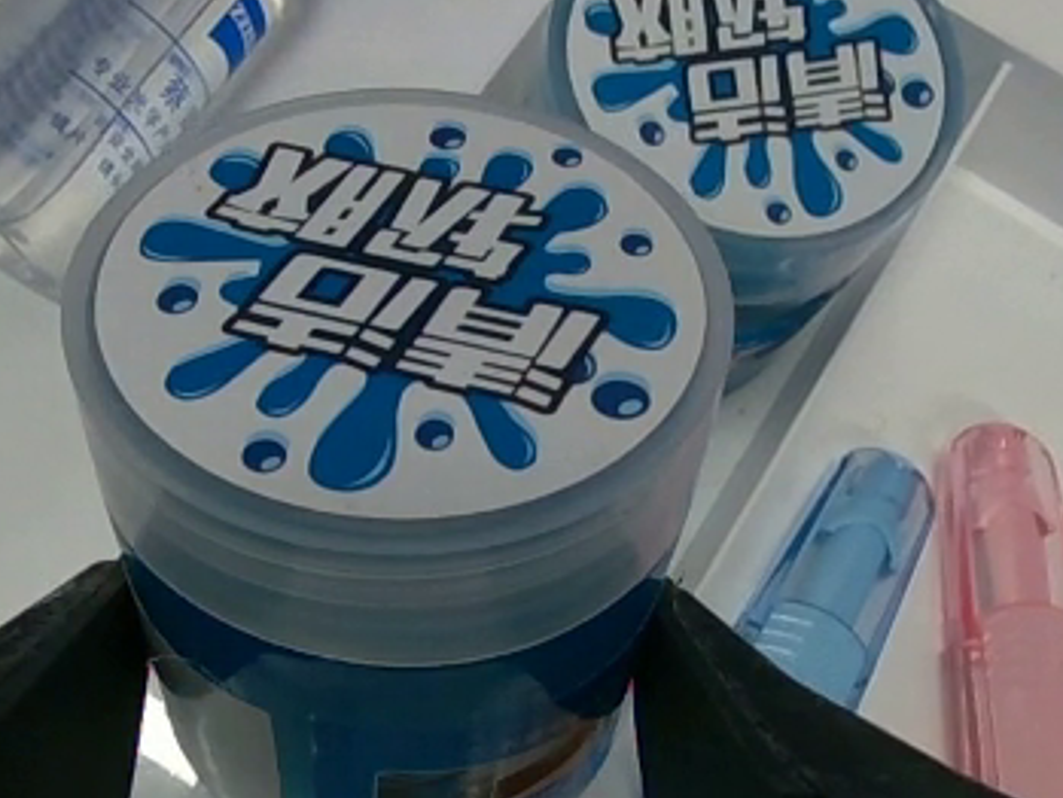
the bottle located at (172, 19) depth:
0.224 m.
the white splash-printed lid located at (400, 339) aperture needed:
0.058 m.
the white splash-printed lid located at (400, 339) depth value:
0.109 m.
straight-line distance the white splash-printed lid located at (400, 339) to the bottle located at (172, 19):
0.144 m.
